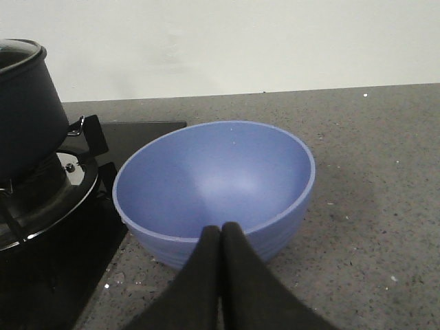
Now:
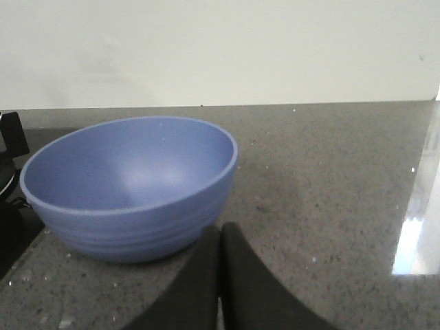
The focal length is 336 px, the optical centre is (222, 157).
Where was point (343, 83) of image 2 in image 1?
[422, 62]
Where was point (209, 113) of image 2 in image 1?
[272, 101]
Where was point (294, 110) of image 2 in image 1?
[365, 95]
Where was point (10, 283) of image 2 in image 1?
[107, 286]
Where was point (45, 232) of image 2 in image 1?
[131, 234]
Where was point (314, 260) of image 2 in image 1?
[395, 280]
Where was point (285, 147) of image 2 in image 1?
[357, 142]
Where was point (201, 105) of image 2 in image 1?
[264, 92]
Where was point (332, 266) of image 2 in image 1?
[415, 287]
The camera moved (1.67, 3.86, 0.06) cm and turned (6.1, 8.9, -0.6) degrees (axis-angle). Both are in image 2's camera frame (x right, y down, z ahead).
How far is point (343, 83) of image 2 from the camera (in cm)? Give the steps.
In image 1: (422, 62)
Lens distortion: small
With the camera's turn undone = (422, 62) rotated by (-6.1, -8.9, 0.6) degrees = (354, 107)
Parallax in y = 107 - 83 = 24 px
Pixels from centre = 107 - 157 = -50 px
Depth = (focal length * move down - pixels from centre * move ahead) / parallax = (336 * 3.86 - (-50) * 0.06) / 24 = (1296.96 - (-3)) / 24 = 1299.96 / 24 = 54.2 cm
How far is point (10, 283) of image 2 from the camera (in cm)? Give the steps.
In image 1: (107, 286)
Lens distortion: small
With the camera's turn undone = (107, 286) rotated by (-6.1, -8.9, 0.6) degrees = (35, 339)
Parallax in y = 339 - 283 = 56 px
Pixels from centre = 339 - 157 = 182 px
Depth = (focal length * move down - pixels from centre * move ahead) / parallax = (336 * 3.86 - 182 * 0.06) / 56 = (1296.96 - 10.92) / 56 = 1286.04 / 56 = 23.0 cm
